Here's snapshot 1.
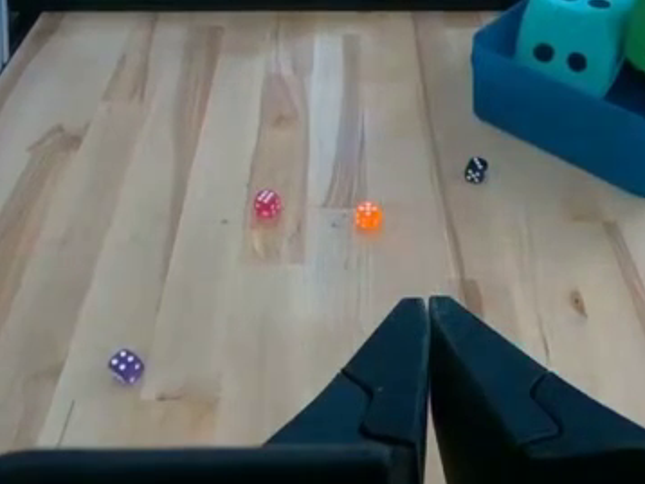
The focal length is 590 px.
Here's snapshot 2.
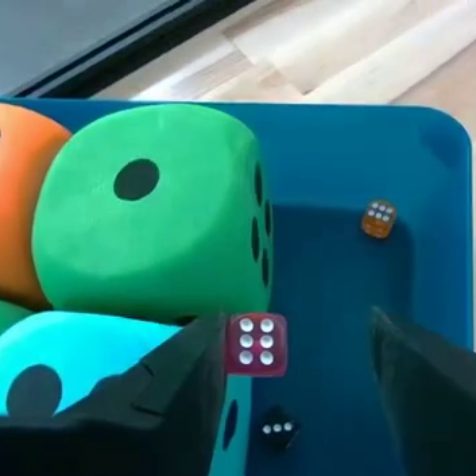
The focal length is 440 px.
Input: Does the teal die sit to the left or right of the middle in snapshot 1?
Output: right
